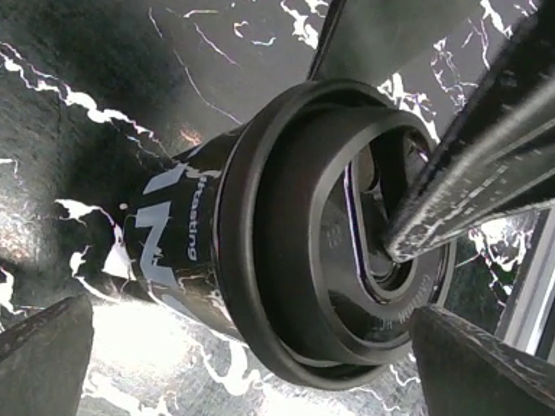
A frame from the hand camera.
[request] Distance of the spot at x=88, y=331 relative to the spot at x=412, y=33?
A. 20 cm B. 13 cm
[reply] B
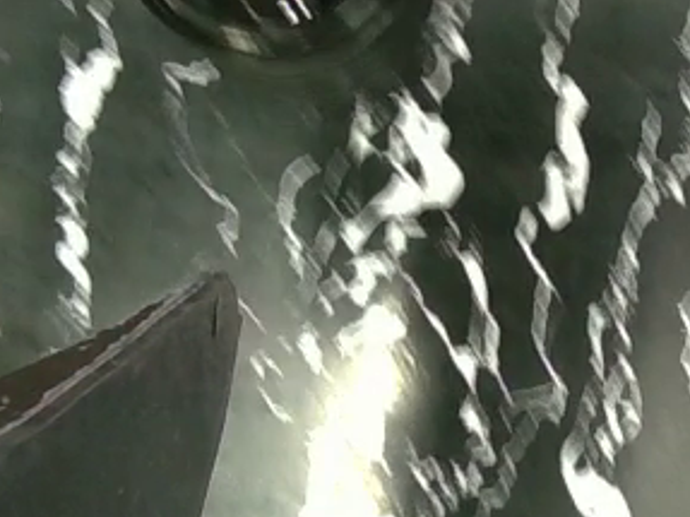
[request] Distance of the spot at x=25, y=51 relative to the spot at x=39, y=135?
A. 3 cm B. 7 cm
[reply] A
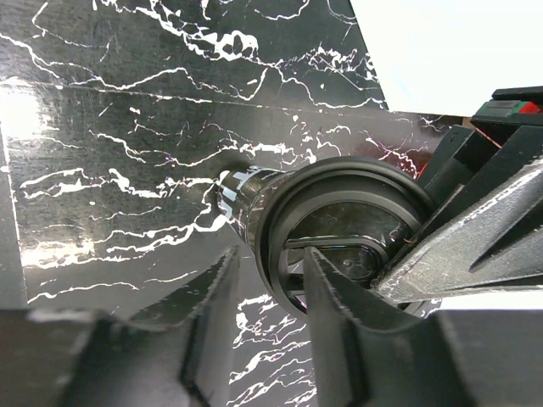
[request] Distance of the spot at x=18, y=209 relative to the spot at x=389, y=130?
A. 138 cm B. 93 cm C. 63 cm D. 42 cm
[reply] D
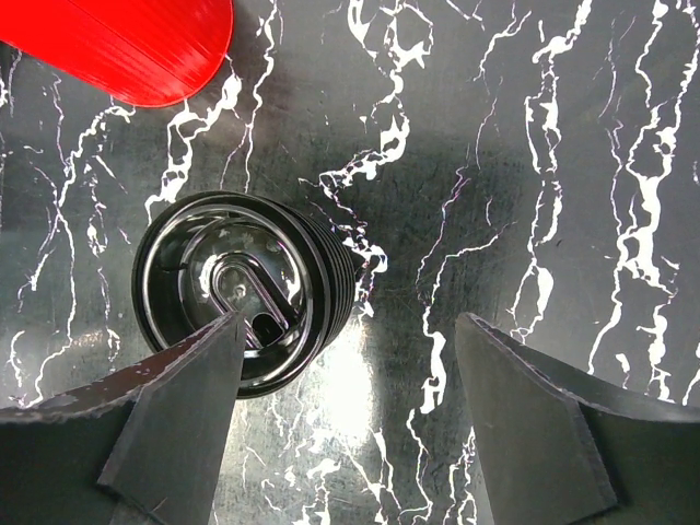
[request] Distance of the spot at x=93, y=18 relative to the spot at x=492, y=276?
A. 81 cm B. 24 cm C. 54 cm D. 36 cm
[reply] B
